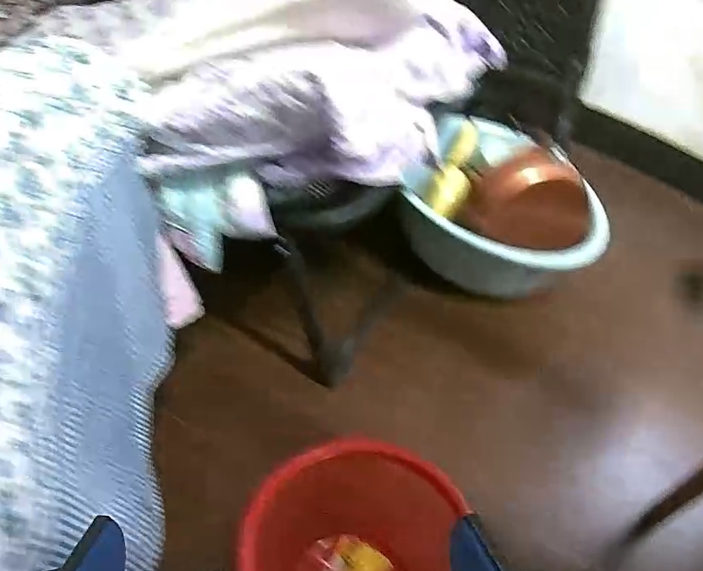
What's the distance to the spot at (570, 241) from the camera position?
The depth is 80.1 cm.
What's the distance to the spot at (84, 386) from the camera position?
The depth is 34.2 cm.
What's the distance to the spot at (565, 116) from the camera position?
The depth is 73.3 cm.
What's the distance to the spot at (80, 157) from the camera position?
The depth is 40.7 cm.
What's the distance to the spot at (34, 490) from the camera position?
The depth is 21.9 cm.
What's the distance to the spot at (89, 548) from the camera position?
The depth is 8.3 cm.
